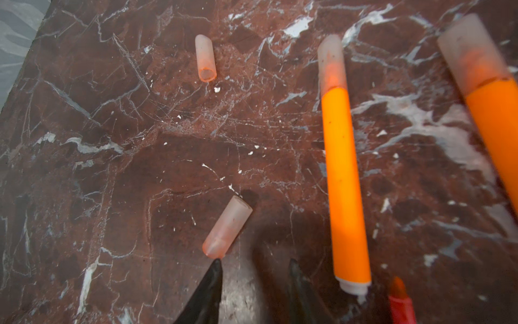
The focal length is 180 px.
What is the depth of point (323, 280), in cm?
9.7
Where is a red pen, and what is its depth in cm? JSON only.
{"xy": [402, 308], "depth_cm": 7.7}
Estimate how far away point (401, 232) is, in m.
0.090
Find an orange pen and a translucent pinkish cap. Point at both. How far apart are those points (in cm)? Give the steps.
Orange pen: at (351, 266), depth ≈ 8.3 cm
Translucent pinkish cap: at (205, 61), depth ≈ 15.4 cm
Offset in the image plane ≈ 15.1 cm
Depth offset = 15.4 − 8.3 = 7.1 cm
Distance = √(offset in the image plane² + depth offset²) = √(15.1² + 7.1²) = 16.7 cm
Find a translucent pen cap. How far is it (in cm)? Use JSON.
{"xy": [331, 66], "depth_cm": 11.0}
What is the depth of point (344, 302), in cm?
9.2
